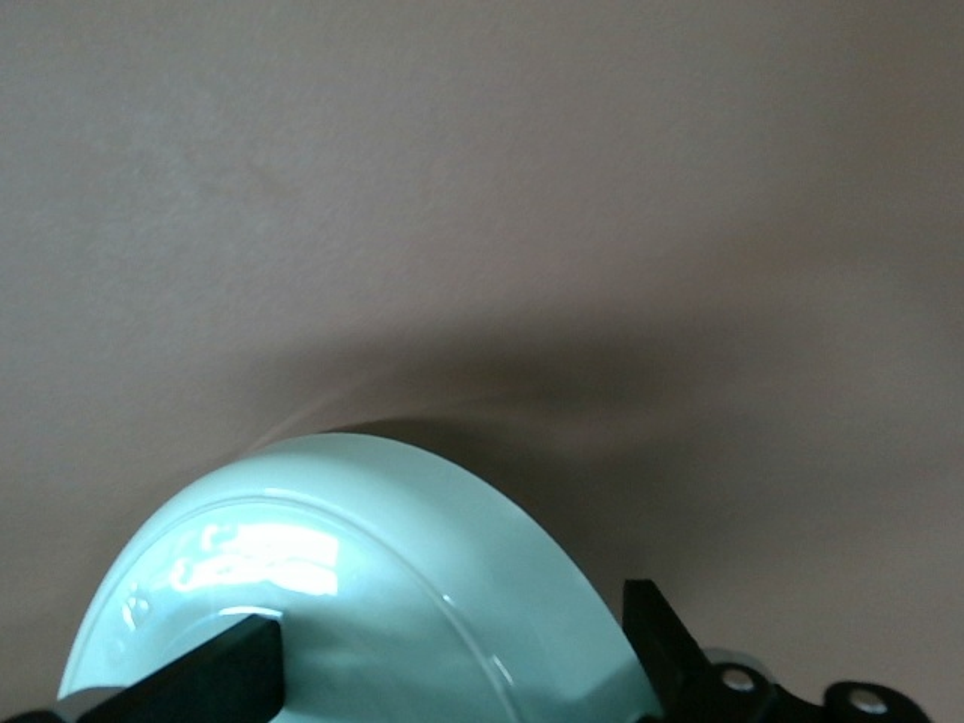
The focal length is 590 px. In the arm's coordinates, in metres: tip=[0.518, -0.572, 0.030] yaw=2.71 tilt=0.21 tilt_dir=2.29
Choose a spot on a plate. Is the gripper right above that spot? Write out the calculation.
Plate: pixel (427, 603)
Going straight down, the gripper lands at: (450, 588)
Error right in the image ≈ -0.009 m
Error up in the image ≈ 0.020 m, after correcting for the viewing angle (in raw pixels, the point is below the landing spot)
Image right, in the arm's axes = (cos(yaw), sin(yaw)) = (cos(2.71), sin(2.71)) = (-0.908, 0.418)
Image up, in the arm's axes = (-sin(yaw), cos(yaw)) = (-0.418, -0.908)
Move = error right · image right + error up · image up = -0.009 · (-0.908, 0.418) + 0.020 · (-0.418, -0.908) = (0.000, -0.022) m
Goal = tip + move = (0.518, -0.572) + (0.000, -0.022) = (0.518, -0.594) m
Length of the move = √(0.000² + (-0.022)²) = 0.022 m
Lined up (within 0.02 m)? 0.022 ≥ 0.02, so no
